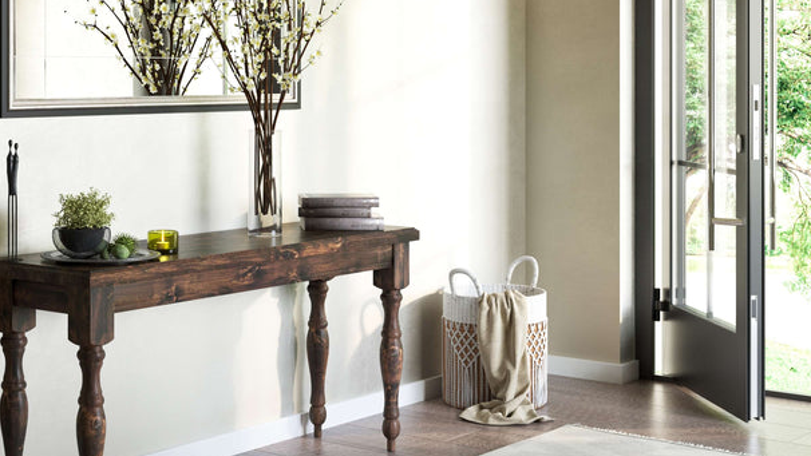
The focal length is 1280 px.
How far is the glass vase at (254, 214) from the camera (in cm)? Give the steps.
Edges: (253, 129), (253, 233)
Real size ~ 35.4 cm
Apparent size = 233 - 129 = 104 px
Distance from the camera = focal length * real size / apparent size = 1280 * 35.4 / 104 = 435.7 cm
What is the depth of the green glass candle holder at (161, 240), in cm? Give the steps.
Edges: (147, 242), (178, 242)
Real size ~ 9.3 cm
Apparent size = 178 - 147 = 31 px
Distance from the camera = focal length * real size / apparent size = 1280 * 9.3 / 31 = 384.0 cm
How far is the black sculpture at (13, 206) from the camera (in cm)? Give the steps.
Edges: (12, 140), (12, 258)
Real size ~ 33.5 cm
Apparent size = 258 - 140 = 118 px
Distance from the camera = focal length * real size / apparent size = 1280 * 33.5 / 118 = 363.4 cm
